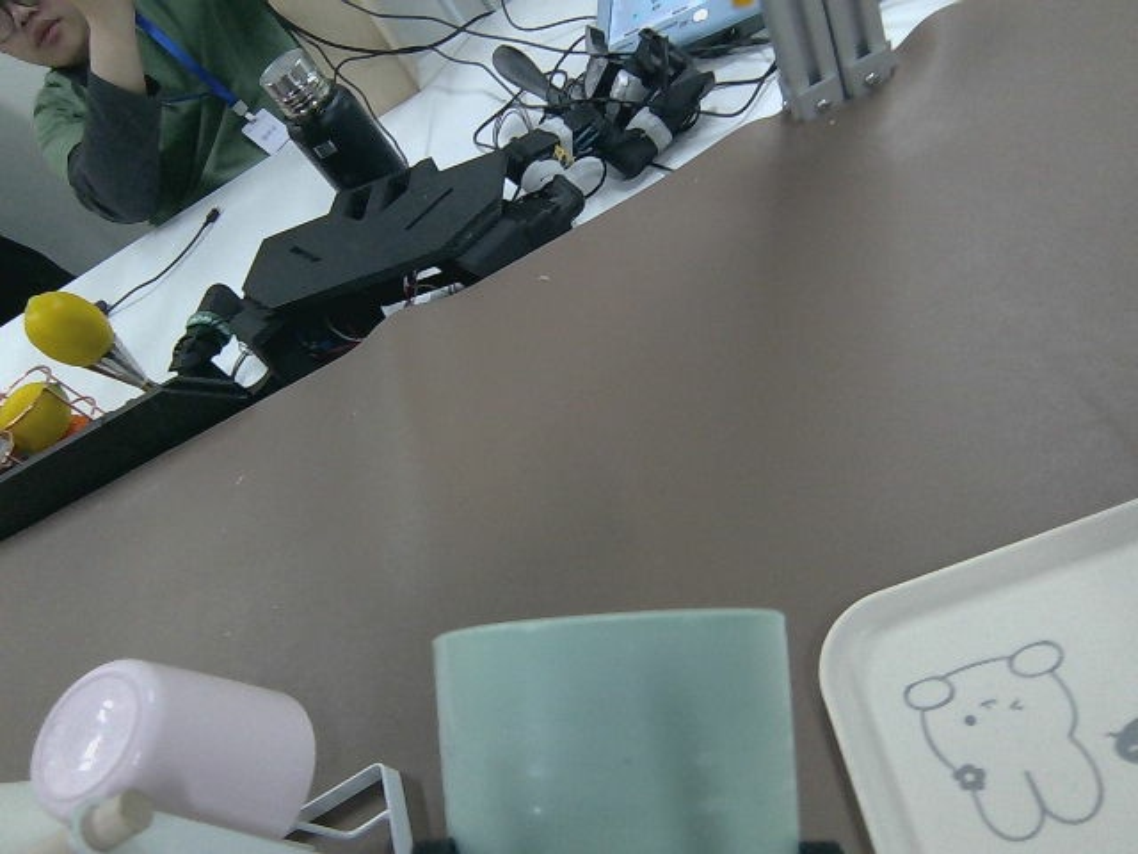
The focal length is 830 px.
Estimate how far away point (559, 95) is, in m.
0.830
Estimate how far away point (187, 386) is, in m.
0.665
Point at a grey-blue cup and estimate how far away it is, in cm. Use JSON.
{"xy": [607, 733], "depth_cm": 11.9}
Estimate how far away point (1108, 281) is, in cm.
39.0
